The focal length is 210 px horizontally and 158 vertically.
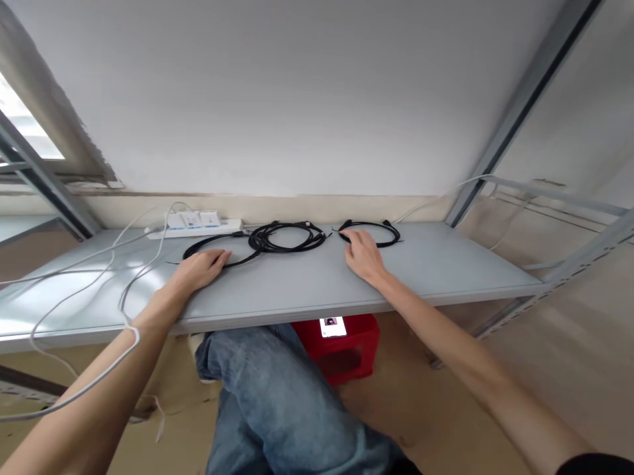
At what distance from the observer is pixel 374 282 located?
0.402m

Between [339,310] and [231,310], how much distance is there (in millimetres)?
188

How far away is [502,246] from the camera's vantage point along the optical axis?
66.7 centimetres

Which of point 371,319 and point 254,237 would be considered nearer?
point 254,237

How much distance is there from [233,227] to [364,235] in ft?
1.268

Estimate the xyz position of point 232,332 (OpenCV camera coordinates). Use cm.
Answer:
(-16.5, 24.8, 42.6)

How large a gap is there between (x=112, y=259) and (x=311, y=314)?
0.470 m

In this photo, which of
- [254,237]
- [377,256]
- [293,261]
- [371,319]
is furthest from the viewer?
[371,319]

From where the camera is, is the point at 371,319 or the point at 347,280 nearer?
the point at 347,280

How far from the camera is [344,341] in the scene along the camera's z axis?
626 mm

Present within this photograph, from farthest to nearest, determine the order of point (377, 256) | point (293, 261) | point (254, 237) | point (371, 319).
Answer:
1. point (371, 319)
2. point (254, 237)
3. point (293, 261)
4. point (377, 256)

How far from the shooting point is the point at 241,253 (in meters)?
0.508

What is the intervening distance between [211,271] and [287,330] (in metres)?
0.248

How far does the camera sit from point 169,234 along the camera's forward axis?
589 millimetres

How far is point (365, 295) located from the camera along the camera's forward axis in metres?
0.401

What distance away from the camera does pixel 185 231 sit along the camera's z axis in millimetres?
597

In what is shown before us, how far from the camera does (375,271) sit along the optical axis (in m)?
0.409

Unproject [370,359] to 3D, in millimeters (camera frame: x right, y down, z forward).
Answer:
(201, 600, 767)

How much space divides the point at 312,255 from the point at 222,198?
1.117ft

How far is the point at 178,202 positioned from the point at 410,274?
623 millimetres

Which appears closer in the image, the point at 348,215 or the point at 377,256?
the point at 377,256

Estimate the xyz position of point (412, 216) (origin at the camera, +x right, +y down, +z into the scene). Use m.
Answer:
(0.338, -0.099, 0.714)

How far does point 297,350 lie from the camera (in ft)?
1.489
